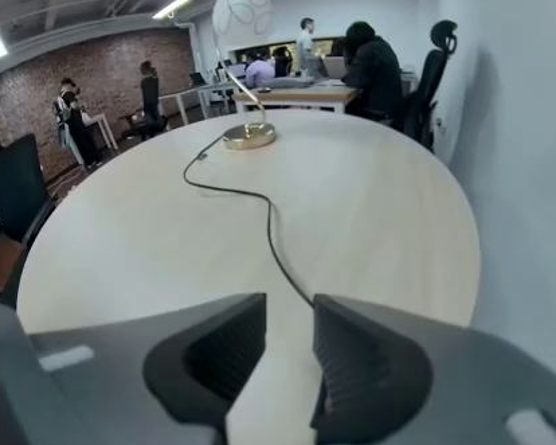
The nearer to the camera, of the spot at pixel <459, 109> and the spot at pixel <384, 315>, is the spot at pixel <384, 315>.
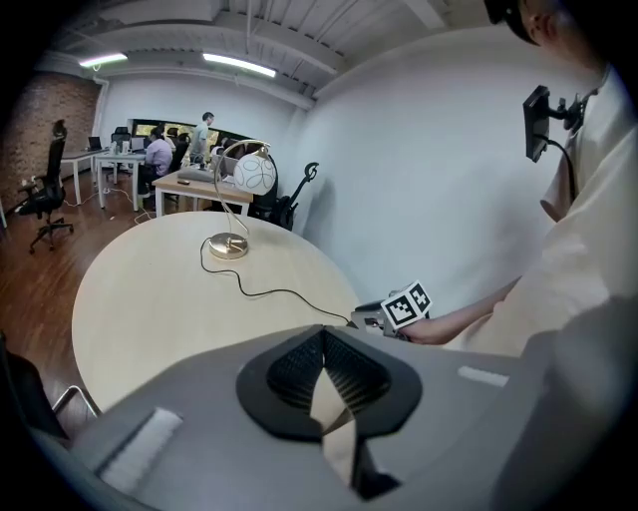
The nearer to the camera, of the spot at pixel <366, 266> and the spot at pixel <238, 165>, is the spot at pixel <238, 165>.
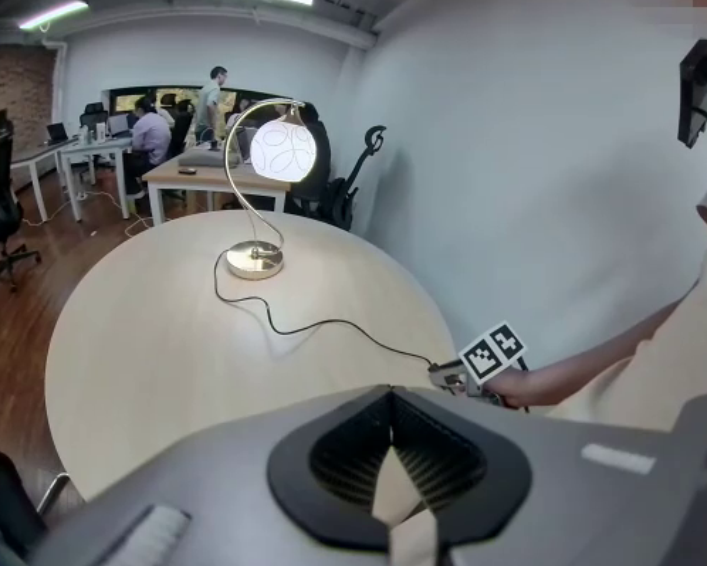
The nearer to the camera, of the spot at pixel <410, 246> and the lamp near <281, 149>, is the lamp near <281, 149>.
